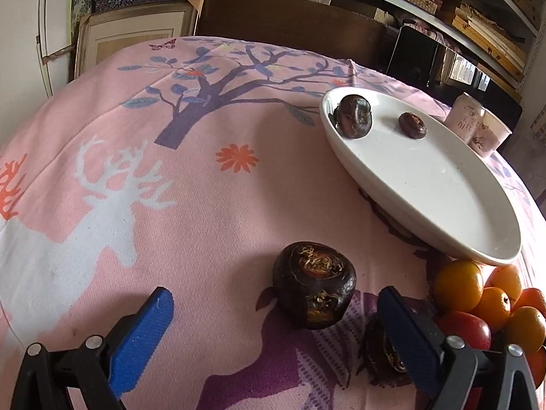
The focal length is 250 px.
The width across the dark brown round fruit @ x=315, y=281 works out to 40 millimeters.
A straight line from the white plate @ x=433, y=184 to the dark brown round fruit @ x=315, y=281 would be 191 millimeters long.
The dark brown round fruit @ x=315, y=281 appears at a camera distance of 110 millimeters.
